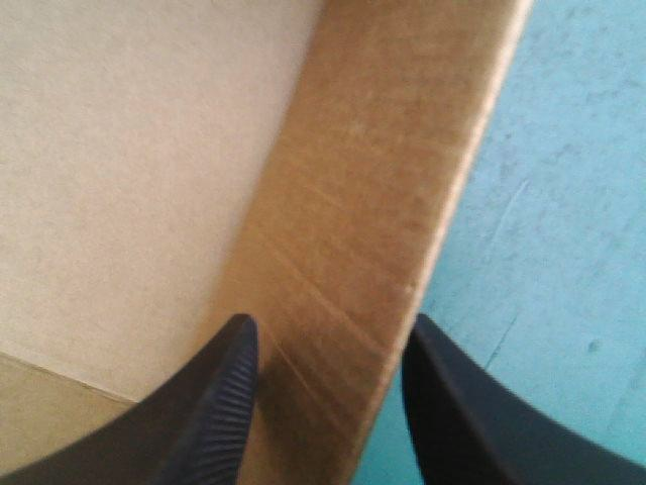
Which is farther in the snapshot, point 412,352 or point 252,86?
point 252,86

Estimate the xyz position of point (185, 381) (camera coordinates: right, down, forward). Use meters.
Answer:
(-0.024, 0.028, 0.087)

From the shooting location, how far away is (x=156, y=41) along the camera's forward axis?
0.622 feet

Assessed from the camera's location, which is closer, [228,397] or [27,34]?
[228,397]

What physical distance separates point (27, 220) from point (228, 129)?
0.09 m

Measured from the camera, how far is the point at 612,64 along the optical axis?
0.18 m

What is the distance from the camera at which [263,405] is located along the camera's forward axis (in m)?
0.14

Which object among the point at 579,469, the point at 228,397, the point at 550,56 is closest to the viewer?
the point at 579,469

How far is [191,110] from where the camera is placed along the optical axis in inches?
7.54

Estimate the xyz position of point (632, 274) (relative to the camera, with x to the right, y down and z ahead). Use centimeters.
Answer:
(11.7, 2.1, 19.1)

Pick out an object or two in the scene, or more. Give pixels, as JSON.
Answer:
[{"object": "wall", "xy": [363, 202]}]

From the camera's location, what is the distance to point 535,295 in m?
0.19

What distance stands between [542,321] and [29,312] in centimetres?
20.2

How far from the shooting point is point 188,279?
0.647 ft

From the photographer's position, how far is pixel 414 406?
107 millimetres

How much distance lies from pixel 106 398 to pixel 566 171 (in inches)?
7.84

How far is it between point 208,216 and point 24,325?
0.284 ft

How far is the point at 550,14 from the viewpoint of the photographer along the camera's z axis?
0.18m
